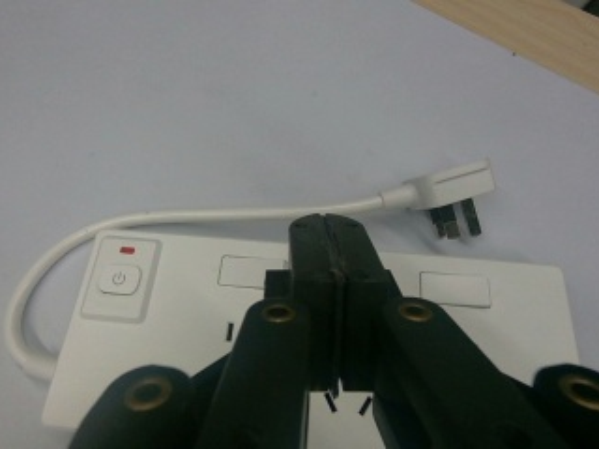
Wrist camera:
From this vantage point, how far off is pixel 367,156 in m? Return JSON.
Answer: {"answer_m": 0.236}
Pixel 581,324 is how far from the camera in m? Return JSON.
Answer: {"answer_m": 0.193}
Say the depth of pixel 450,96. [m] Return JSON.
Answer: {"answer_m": 0.254}
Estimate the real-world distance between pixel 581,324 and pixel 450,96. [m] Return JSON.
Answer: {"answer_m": 0.146}
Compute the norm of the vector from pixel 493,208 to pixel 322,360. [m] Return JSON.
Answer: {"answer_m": 0.175}
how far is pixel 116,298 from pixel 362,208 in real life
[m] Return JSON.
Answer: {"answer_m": 0.120}
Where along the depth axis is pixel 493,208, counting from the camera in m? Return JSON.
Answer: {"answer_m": 0.221}
